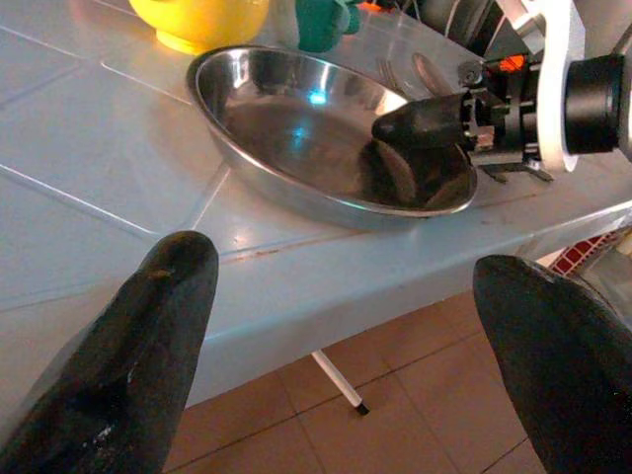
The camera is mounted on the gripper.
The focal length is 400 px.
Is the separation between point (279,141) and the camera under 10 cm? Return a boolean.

false

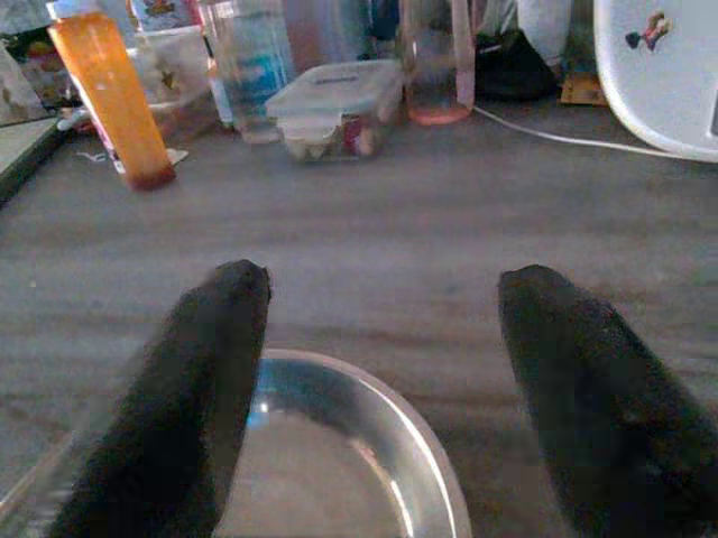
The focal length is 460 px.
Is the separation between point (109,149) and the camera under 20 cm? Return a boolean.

false

